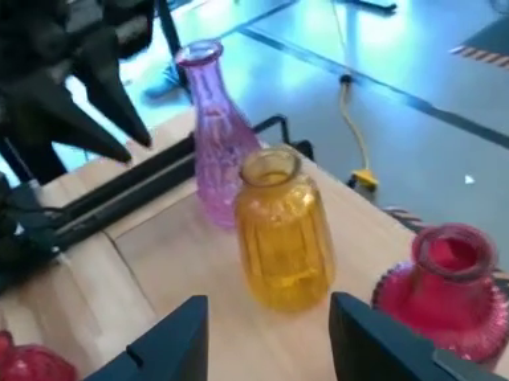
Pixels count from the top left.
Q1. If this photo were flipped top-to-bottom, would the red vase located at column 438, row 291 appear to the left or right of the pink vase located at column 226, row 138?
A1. right

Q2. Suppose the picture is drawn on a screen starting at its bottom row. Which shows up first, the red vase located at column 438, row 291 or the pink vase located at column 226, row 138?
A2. the red vase

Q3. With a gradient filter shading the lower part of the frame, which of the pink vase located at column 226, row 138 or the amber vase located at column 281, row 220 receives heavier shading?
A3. the amber vase

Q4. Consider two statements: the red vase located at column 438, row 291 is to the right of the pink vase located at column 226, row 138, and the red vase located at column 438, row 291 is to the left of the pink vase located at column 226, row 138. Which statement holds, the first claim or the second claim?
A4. the first claim

